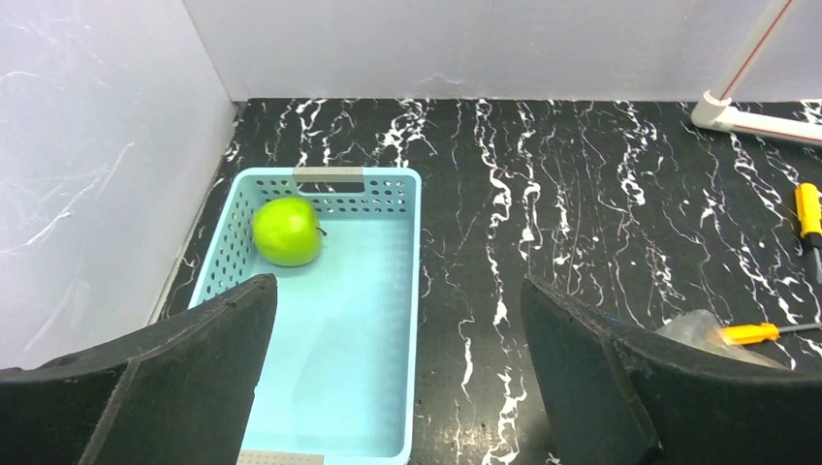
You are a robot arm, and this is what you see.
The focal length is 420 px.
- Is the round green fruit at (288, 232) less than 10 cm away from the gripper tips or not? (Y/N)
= N.
